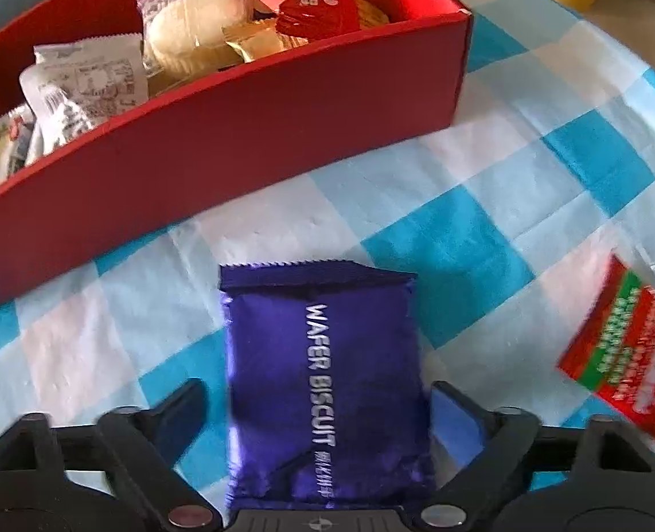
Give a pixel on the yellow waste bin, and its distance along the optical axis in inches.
I can't tell, because I don't see any yellow waste bin.
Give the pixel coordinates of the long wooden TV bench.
I don't see any long wooden TV bench in this image.
Do you see a purple wafer biscuit pack anywhere? (yes/no)
yes
